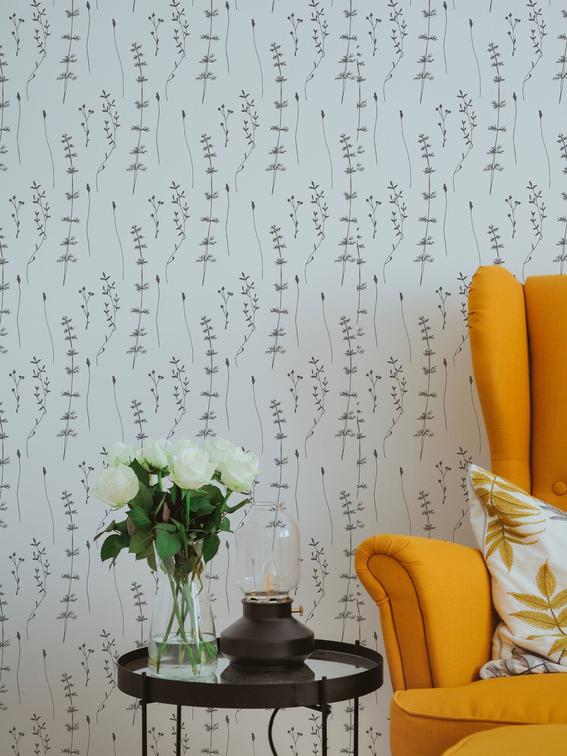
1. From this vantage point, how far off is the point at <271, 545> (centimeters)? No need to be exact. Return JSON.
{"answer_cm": 165}
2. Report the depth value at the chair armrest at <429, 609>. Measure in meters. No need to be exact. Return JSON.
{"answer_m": 1.54}
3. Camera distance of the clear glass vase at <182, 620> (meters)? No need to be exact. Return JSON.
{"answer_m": 1.58}
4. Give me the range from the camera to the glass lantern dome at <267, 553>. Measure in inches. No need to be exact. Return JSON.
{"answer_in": 65}
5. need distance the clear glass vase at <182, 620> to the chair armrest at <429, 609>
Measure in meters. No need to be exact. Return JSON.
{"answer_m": 0.39}
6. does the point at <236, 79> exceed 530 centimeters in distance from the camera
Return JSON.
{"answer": false}
